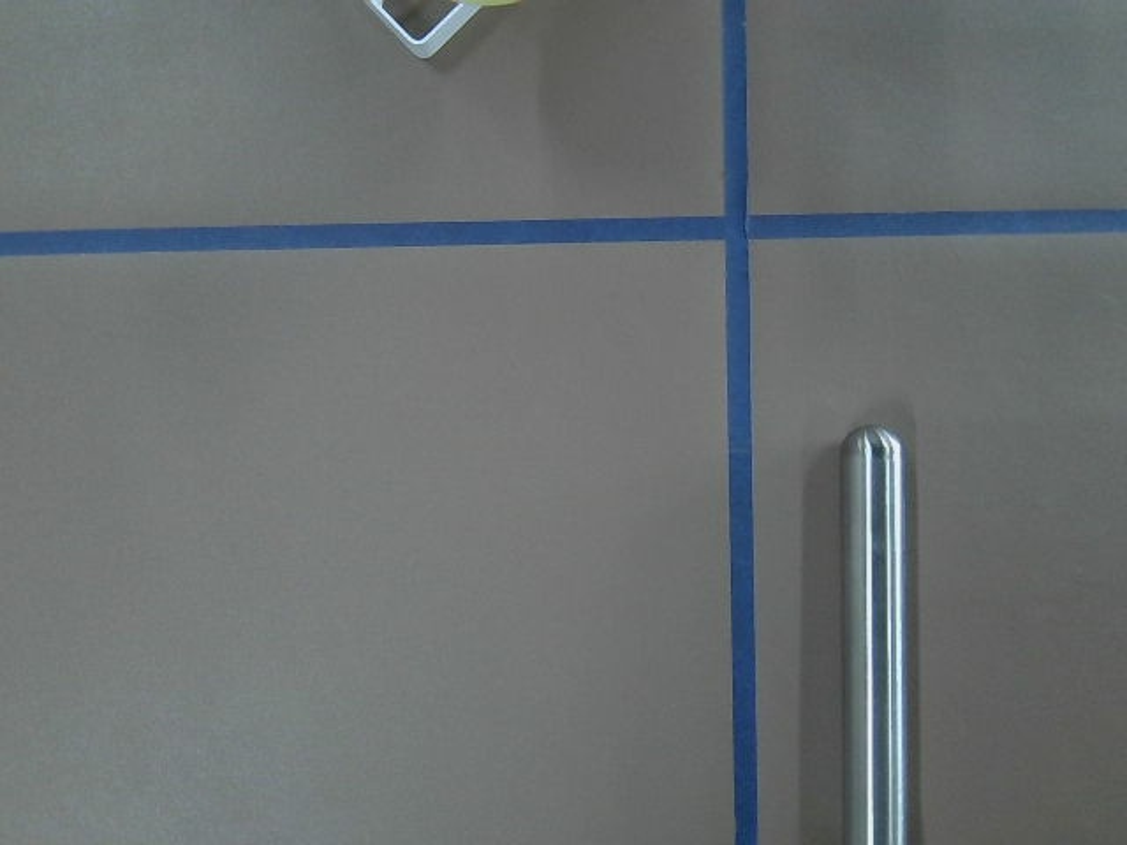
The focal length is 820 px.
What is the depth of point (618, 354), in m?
0.342
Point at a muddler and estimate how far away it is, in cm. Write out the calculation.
Position in the image: (876, 636)
Edge pixels: (844, 635), (907, 635)
Size in the image = 907 − 844 = 63 px
True size ≈ 2.7 cm
Depth = focal length × true size ÷ size in the image = 820 × 2.7 ÷ 63 = 35.1 cm
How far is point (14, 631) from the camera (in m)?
0.344
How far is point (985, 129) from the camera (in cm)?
33.9
